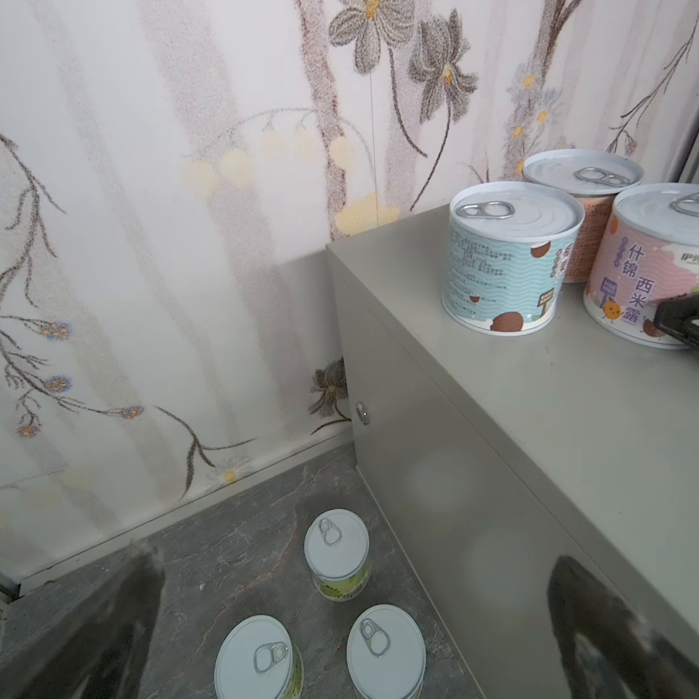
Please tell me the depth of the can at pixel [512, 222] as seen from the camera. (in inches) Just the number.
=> 8.8
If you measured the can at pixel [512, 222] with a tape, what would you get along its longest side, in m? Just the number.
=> 0.094
